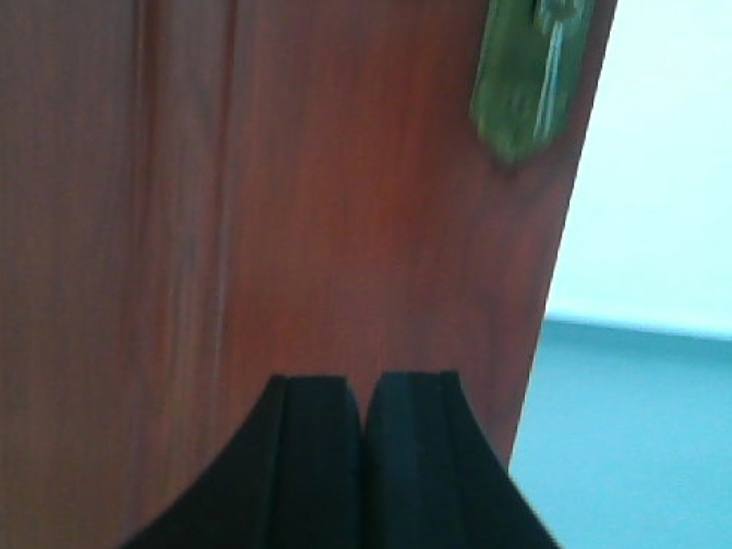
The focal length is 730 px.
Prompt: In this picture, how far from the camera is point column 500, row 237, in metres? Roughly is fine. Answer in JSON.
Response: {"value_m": 0.49}

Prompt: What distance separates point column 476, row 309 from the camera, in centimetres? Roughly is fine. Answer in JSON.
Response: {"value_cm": 49}

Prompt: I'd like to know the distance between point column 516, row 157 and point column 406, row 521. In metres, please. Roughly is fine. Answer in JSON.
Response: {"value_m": 0.40}

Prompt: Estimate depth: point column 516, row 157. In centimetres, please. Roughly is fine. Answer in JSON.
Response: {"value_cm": 46}

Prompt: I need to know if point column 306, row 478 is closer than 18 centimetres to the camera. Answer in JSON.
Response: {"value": true}

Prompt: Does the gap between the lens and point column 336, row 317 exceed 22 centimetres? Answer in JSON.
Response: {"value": true}

